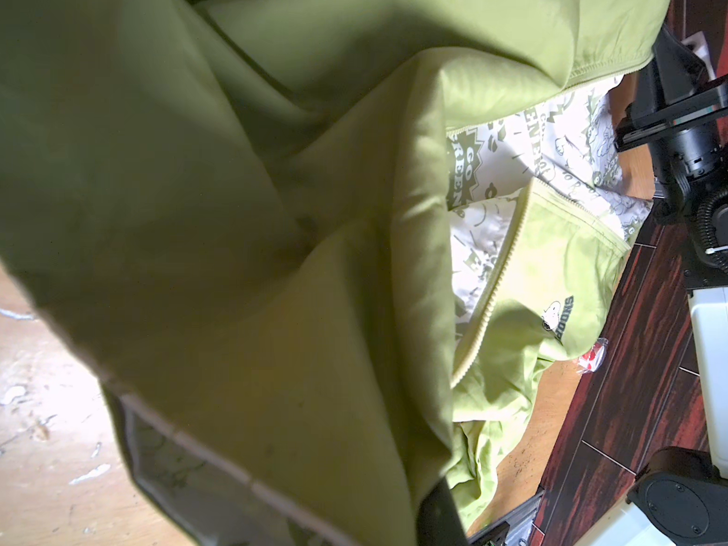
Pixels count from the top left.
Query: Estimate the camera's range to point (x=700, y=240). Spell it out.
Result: twenty-nine centimetres
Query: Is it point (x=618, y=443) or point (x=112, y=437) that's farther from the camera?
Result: point (x=618, y=443)
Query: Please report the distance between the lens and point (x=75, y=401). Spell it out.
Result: fourteen centimetres
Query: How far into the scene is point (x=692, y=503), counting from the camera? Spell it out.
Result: twenty-seven centimetres
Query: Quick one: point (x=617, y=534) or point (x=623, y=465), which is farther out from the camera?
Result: point (x=623, y=465)
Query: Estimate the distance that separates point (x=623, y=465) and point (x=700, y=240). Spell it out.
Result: fifty-four centimetres
